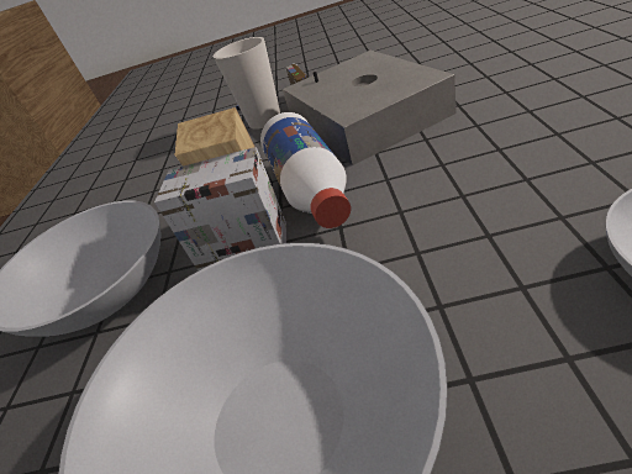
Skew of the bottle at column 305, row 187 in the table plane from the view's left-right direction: 72 degrees
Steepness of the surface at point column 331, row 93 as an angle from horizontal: 0 degrees
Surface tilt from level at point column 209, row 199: 90 degrees
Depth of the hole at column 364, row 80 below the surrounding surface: 8 millimeters
